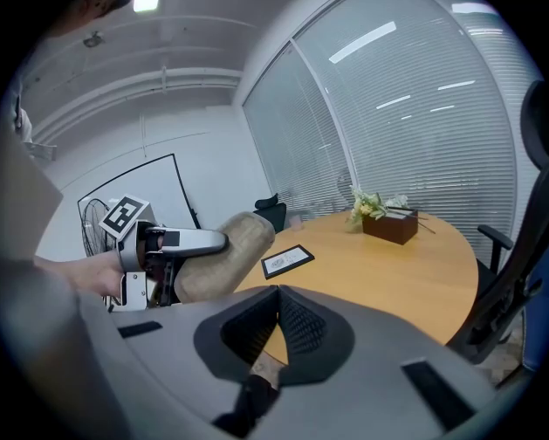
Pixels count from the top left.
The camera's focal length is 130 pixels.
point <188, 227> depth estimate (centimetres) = 108.8
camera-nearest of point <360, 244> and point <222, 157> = point <360, 244>
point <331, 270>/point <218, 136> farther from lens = point <218, 136>
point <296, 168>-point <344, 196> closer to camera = point <344, 196>
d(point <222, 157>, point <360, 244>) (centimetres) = 174.3
